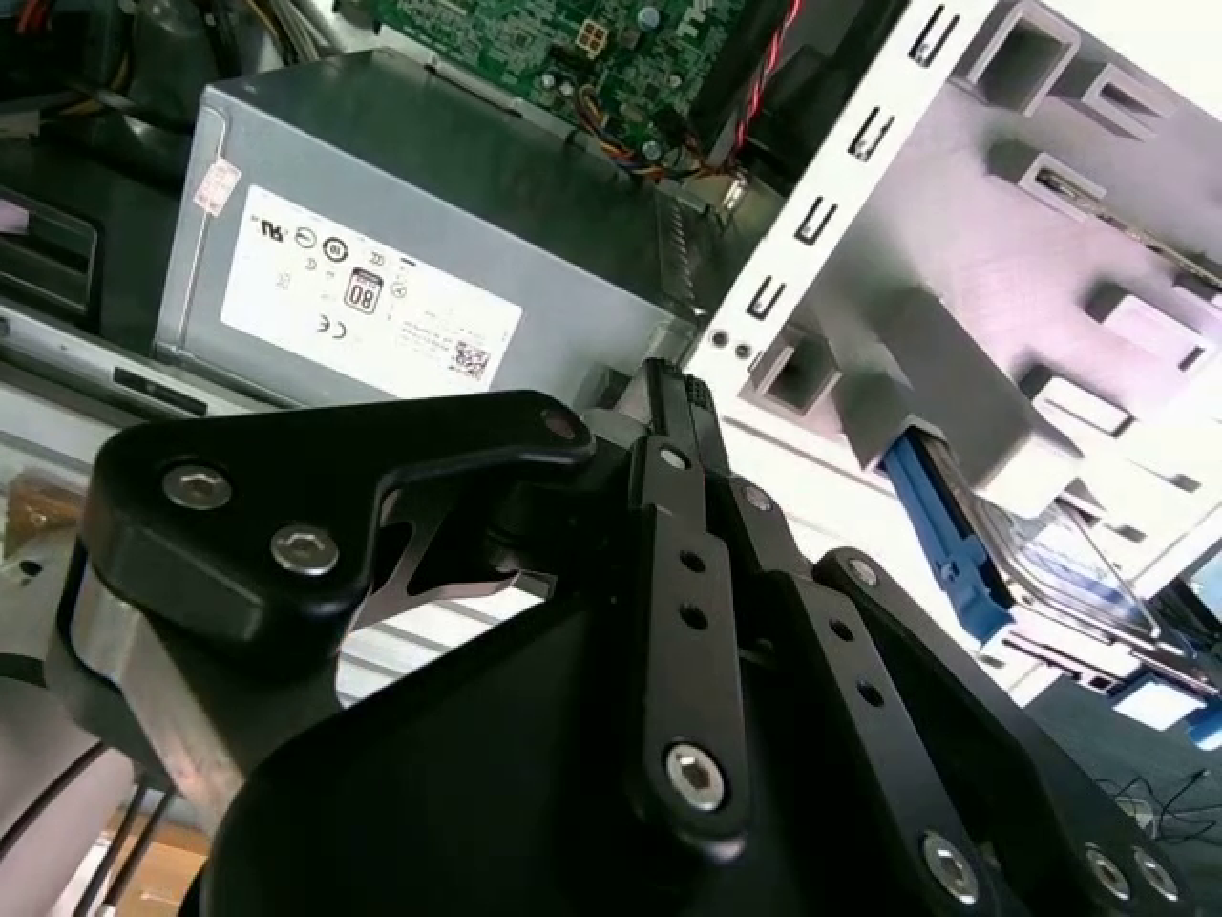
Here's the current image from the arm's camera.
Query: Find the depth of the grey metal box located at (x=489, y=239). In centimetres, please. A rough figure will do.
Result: 20 cm
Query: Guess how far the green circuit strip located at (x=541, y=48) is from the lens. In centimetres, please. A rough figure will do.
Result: 30 cm
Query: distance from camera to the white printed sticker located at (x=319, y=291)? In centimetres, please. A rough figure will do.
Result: 21 cm
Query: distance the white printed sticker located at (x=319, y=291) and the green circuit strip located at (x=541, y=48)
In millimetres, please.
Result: 156 mm
